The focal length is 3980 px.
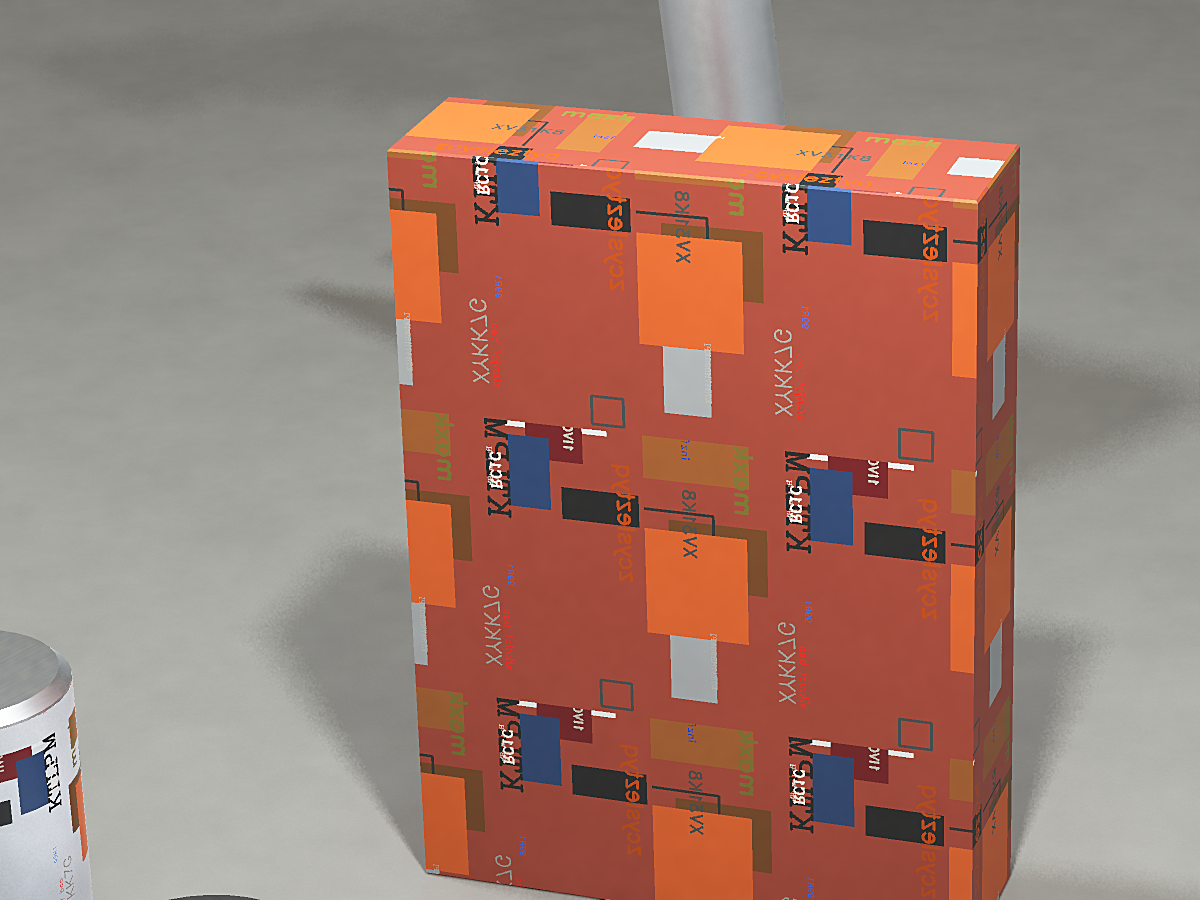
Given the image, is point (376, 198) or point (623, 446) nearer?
point (623, 446)

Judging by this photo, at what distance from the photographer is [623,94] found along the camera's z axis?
2.224 m

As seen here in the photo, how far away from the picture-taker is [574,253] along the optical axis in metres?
1.312

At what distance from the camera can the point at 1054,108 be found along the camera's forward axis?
7.153ft

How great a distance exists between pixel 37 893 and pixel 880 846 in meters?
0.287

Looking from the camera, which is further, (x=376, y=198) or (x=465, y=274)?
(x=376, y=198)

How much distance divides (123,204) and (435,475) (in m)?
0.759

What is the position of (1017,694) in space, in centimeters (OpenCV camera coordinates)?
(16.2, 9.5, 154.5)

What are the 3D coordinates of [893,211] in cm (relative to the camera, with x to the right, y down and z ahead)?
(9.3, -7.6, 126.8)

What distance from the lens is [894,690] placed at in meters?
1.337

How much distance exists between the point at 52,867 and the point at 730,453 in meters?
0.269

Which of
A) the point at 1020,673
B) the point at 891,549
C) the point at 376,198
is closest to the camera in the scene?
the point at 891,549

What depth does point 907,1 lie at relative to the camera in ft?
7.763

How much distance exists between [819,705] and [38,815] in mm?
266

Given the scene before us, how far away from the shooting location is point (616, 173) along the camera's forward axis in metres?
1.295

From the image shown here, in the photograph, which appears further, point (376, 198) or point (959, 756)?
point (376, 198)

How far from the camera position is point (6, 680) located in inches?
52.67

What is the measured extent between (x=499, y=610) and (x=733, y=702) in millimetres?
88

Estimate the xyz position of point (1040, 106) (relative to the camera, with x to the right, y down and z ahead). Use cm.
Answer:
(24.2, -18.8, 218.4)

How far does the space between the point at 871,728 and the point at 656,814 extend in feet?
0.295

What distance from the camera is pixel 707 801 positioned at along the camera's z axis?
137.9 cm

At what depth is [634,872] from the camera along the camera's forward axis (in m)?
1.401

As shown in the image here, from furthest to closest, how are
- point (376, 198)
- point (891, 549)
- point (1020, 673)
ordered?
1. point (376, 198)
2. point (1020, 673)
3. point (891, 549)
